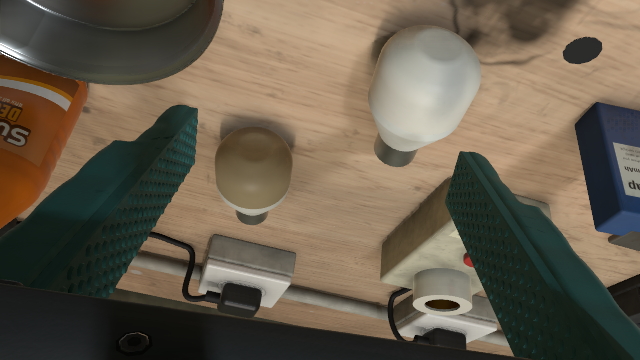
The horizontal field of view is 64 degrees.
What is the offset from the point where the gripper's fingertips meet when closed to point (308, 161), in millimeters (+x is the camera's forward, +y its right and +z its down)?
(174, -11, -4)

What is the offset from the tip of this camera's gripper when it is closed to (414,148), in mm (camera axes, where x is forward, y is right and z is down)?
(76, 50, -8)

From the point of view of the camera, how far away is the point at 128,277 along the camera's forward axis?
2.097 ft

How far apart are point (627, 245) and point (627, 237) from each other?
15 mm

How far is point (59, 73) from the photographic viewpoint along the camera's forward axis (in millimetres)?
267

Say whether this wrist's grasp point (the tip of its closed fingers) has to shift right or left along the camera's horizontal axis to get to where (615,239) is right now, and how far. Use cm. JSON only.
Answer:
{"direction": "right", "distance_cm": 23.8}

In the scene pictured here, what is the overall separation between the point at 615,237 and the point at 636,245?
0.068ft

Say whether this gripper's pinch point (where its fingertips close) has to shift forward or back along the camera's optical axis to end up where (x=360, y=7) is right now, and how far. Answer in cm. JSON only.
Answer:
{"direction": "forward", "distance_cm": 5.3}

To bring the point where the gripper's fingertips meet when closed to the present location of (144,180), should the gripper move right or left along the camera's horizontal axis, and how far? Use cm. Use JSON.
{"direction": "left", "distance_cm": 5.1}

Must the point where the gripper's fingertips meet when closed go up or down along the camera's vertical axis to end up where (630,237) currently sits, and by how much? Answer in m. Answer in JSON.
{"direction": "down", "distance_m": 0.055}

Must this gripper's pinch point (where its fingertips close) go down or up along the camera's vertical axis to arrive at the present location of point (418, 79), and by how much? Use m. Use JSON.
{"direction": "up", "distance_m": 0.037}

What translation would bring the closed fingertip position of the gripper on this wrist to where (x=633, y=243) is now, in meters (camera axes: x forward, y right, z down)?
(0.209, 0.253, 0.061)

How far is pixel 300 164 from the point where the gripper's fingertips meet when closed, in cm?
17.9

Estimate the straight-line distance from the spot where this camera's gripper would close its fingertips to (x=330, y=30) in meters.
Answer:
0.098

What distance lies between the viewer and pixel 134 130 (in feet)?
1.225

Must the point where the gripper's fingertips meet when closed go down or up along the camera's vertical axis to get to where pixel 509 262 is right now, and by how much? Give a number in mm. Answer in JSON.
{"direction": "down", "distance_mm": 33}

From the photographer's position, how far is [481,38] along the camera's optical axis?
0.268 meters

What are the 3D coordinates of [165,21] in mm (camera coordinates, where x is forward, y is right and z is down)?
(267, -81, -83)

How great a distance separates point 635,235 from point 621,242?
0.56 inches

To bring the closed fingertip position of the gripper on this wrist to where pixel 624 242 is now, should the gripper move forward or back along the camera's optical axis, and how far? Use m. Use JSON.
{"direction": "forward", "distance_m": 0.210}
